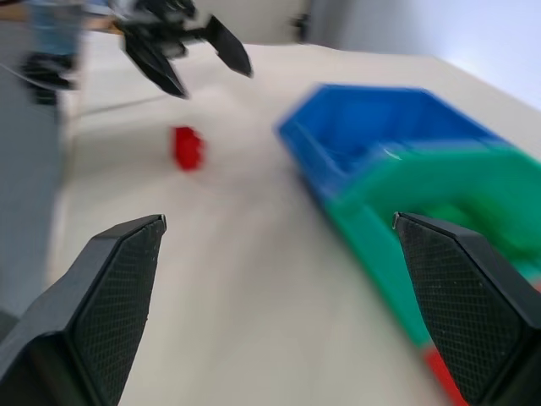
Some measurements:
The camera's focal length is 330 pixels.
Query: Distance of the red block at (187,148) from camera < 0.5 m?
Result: yes
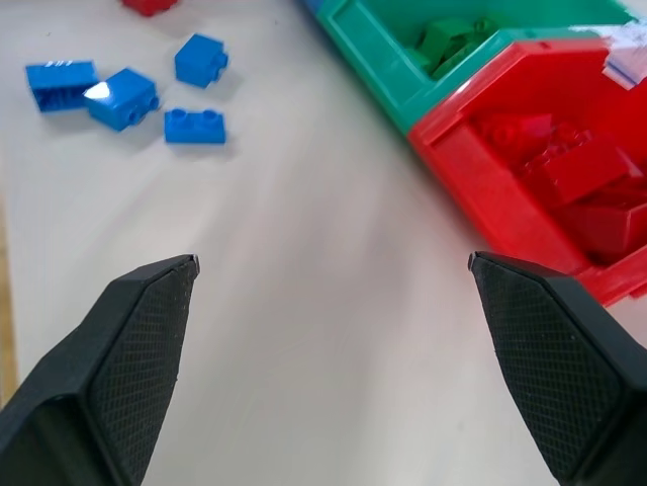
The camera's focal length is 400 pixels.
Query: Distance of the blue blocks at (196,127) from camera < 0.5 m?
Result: yes
